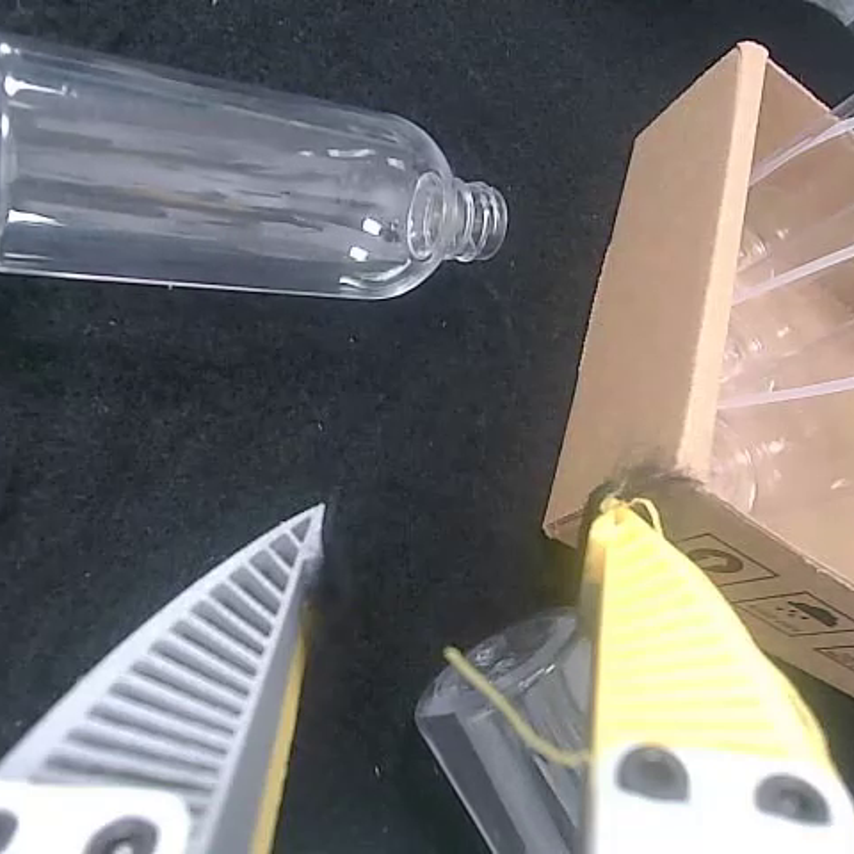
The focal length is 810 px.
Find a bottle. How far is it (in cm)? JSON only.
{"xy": [132, 173], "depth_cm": 14.8}
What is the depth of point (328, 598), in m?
0.17
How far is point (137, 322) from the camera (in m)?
0.17
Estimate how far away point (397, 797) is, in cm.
16.8
